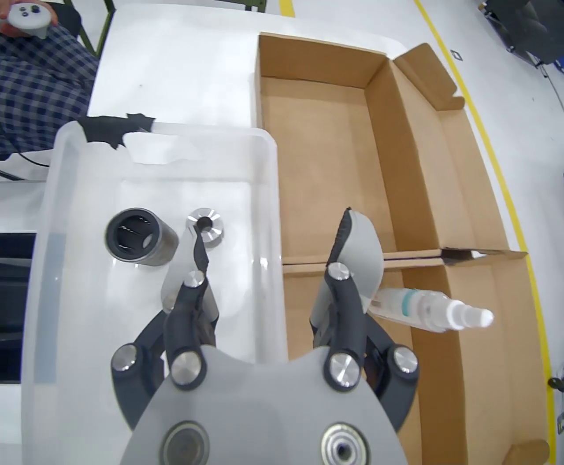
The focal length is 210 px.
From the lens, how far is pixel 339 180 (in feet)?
1.062

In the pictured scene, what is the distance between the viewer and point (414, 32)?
1.607 m

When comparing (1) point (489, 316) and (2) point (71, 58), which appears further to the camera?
(2) point (71, 58)

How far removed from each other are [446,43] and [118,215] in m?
2.821

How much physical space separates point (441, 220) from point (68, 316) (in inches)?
18.04

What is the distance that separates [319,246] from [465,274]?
20.2 cm

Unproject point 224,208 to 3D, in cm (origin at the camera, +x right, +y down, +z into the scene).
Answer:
(-6.5, -2.3, 28.5)

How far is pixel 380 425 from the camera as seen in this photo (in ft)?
0.155

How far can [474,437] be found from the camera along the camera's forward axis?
0.207 metres

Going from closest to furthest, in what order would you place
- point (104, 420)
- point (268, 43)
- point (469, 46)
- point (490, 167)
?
point (104, 420) → point (268, 43) → point (490, 167) → point (469, 46)

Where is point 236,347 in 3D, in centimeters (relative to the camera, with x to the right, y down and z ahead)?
(-4.3, 14.5, 24.8)

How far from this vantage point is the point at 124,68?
0.313 meters

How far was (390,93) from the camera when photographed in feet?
1.056

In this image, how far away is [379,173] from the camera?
34.0 centimetres

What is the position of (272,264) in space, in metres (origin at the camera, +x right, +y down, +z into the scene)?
(-0.001, 0.033, 0.183)

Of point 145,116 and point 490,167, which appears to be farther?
point 490,167

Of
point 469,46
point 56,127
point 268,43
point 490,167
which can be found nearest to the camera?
point 268,43

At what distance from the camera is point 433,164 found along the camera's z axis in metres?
0.304

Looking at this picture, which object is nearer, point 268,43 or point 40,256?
point 40,256

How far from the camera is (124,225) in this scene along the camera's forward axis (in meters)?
0.203

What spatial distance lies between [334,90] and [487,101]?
2277 mm

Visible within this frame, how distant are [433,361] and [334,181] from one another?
10.87 inches

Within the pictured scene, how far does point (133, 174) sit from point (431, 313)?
0.367 m
